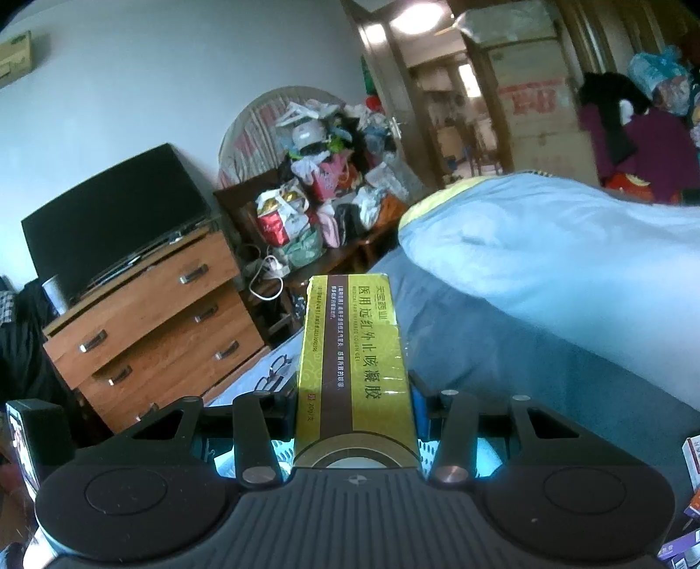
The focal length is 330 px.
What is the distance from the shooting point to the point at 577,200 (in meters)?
0.665

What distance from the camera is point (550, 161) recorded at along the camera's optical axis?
125.6 centimetres

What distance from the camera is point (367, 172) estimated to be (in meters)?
2.014

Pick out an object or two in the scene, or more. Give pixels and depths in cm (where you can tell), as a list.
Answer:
- basket [486, 451]
- long yellow-green medicine box [355, 359]: 12.2 cm

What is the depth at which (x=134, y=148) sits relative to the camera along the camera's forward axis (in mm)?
1234

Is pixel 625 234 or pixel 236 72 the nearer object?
pixel 625 234

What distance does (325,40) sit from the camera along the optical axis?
6.307 feet

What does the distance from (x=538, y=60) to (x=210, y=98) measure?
176.1cm

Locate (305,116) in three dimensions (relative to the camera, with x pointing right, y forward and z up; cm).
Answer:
(-32.5, 174.1, 112.5)

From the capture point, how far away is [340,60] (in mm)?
2050

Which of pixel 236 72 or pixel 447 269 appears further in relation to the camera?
pixel 236 72

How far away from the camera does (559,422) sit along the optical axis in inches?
2.72

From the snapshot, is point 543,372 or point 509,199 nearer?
point 543,372

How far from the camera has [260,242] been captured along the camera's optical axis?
1.647 m

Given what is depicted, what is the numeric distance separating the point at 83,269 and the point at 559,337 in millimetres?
1592

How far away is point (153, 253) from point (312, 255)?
2.608 ft

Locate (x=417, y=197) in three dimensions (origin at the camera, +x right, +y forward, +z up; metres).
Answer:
(0.380, 2.032, 0.679)

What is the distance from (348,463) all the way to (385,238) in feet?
5.887
